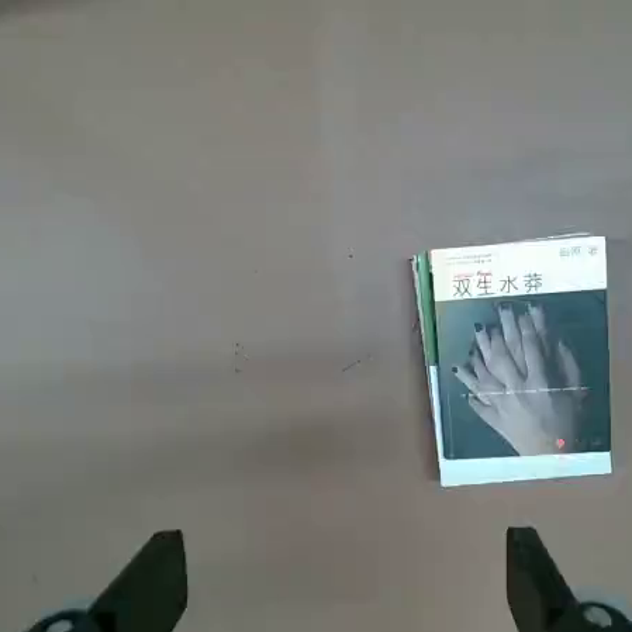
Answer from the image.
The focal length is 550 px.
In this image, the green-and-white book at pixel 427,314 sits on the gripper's right.
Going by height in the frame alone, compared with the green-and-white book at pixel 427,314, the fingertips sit lower.
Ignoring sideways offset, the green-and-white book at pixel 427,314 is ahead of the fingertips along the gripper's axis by 39.9 centimeters.
